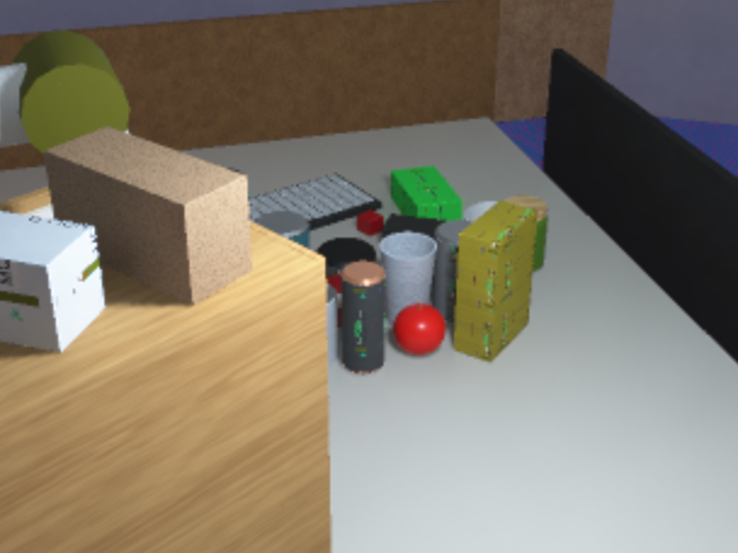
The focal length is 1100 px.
The z-distance from the camera to the can near x=362, y=316 is 1.31 m.
In this image, the depth of pixel x=477, y=323 is roughly 1.36 m.
Relative to the camera, the box near x=494, y=280 sits at a depth of 1.32 m.
The difference in camera distance, pixel x=540, y=287 minus pixel x=491, y=294, is 0.21 m.
Of pixel x=668, y=287 and the cup near x=406, y=275, the one sitting further away is pixel x=668, y=287.
By my estimate, pixel x=583, y=297 is 1.51 m from the camera.
Straight-line distance, the cup near x=406, y=275 to the box near x=494, y=280: 0.13 m.
The Euclidean distance from the can near x=362, y=316 to pixel x=583, y=297 measures 0.37 m.
